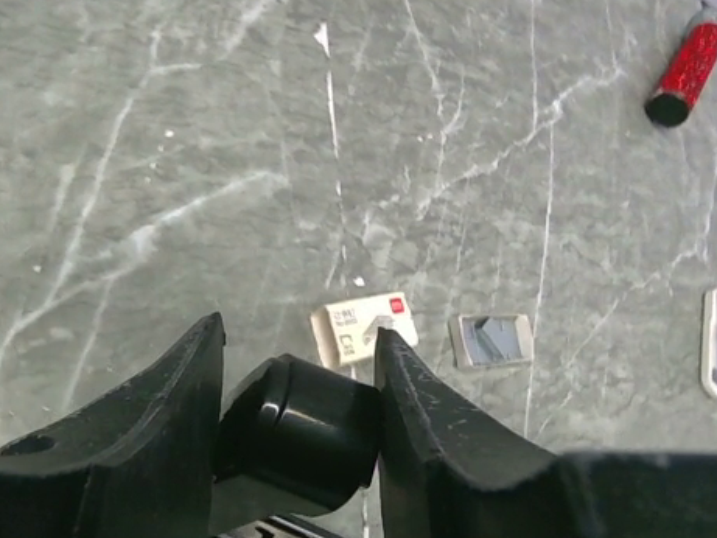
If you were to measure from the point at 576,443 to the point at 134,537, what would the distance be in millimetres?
385

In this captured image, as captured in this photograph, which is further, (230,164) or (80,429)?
(230,164)

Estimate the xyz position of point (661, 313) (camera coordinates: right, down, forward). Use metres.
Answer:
(0.251, 0.037, 0.513)

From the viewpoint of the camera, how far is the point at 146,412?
0.290ft

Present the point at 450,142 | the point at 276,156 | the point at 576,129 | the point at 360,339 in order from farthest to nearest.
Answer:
the point at 576,129
the point at 450,142
the point at 276,156
the point at 360,339

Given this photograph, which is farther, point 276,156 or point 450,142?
point 450,142

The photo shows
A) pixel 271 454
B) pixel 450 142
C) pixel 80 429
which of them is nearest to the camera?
pixel 80 429

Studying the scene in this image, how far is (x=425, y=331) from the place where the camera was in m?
0.36

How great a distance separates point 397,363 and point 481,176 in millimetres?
337

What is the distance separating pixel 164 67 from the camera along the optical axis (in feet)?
1.02

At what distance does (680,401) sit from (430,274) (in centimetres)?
26.1

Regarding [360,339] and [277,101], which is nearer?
[360,339]

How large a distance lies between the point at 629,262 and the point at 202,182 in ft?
1.20

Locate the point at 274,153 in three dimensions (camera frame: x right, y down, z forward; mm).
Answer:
(-47, -64, 335)

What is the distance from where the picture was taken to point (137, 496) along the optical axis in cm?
6.9

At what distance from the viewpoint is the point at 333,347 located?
307 millimetres

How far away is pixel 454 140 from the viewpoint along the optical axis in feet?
1.40

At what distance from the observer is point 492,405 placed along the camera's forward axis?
0.37 metres

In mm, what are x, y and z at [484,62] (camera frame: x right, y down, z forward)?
(98, -161, 479)

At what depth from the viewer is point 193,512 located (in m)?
0.10

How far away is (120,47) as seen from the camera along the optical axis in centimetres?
30.0

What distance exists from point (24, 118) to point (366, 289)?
0.19 metres

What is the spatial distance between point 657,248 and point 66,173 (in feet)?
1.58
